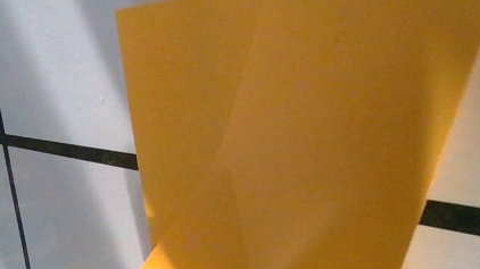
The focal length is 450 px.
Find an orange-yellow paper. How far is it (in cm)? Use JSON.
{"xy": [294, 230], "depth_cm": 7.7}
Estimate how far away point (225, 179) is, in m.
0.084
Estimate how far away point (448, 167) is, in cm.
6.0
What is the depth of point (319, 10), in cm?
6.5
